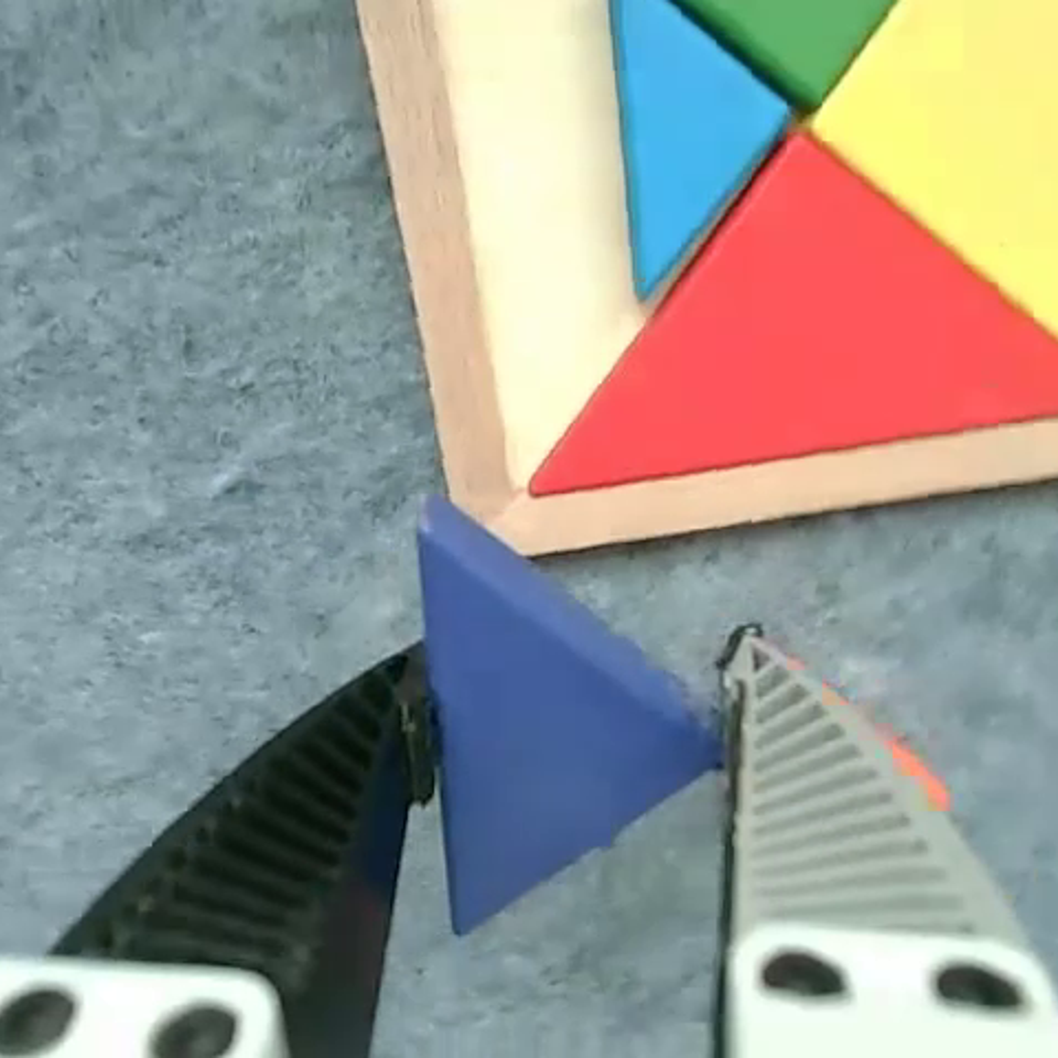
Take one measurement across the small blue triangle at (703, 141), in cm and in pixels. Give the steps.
True size ≈ 2.3 cm
Edges: (624, 149), (778, 135)
Apparent size = √((778 - 624)² + (149 - 135)²) = 155 px
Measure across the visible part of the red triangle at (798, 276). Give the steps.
True size ≈ 4.7 cm
Edges: (778, 149), (825, 448)
Apparent size = √((825 - 778)² + (448 - 149)²) = 303 px
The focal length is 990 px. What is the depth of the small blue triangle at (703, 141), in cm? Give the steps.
Depth = focal length · true size / apparent size = 990 · 2.3 / 155 = 14.7 cm
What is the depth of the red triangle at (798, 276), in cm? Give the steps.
Depth = focal length · true size / apparent size = 990 · 4.7 / 303 = 15.4 cm
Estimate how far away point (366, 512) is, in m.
0.178
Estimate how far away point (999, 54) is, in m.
0.144
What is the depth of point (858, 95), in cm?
14.6
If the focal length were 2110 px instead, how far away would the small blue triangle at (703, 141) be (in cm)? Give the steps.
Depth = focal length · true size / apparent size = 2110 · 2.3 / 155 = 31.3 cm
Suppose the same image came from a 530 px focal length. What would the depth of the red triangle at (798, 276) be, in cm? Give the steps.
Depth = focal length · true size / apparent size = 530 · 4.7 / 303 = 8.2 cm
